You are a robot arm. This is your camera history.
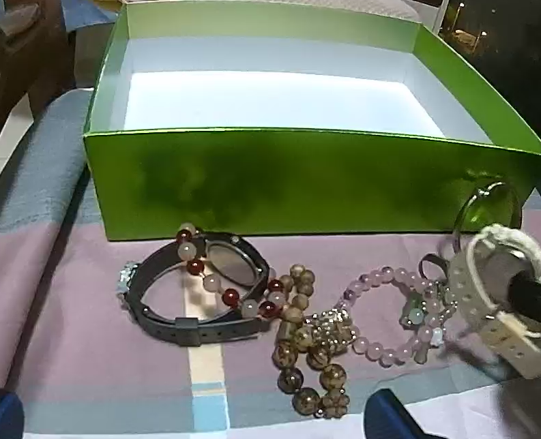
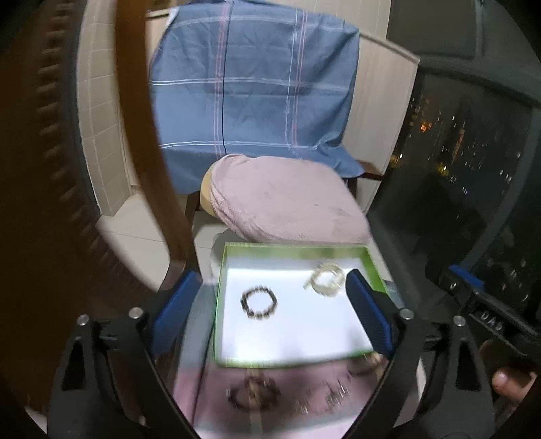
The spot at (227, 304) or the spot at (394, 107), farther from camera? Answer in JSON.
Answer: {"estimate": "spot at (394, 107)"}
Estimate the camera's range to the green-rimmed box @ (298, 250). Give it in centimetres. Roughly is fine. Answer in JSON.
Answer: {"estimate_cm": 37}
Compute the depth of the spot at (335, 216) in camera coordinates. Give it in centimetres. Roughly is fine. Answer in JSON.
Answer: {"estimate_cm": 44}
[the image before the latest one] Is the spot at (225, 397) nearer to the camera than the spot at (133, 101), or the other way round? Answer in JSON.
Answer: {"estimate": "spot at (225, 397)"}
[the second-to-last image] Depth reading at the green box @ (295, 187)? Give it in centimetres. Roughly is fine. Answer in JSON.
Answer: {"estimate_cm": 21}
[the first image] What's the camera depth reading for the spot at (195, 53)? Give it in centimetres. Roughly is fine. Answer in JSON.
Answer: {"estimate_cm": 35}
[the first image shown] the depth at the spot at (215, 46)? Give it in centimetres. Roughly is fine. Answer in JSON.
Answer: {"estimate_cm": 35}
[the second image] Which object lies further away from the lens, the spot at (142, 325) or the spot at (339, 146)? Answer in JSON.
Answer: {"estimate": "spot at (339, 146)"}
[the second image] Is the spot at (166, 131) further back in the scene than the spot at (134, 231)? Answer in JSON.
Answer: {"estimate": false}
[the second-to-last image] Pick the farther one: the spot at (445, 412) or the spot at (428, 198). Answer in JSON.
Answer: {"estimate": "spot at (428, 198)"}
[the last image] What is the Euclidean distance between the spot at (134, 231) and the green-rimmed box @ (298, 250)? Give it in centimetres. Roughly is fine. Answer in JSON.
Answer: {"estimate_cm": 96}
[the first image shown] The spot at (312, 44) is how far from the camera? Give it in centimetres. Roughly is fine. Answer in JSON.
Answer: {"estimate_cm": 36}
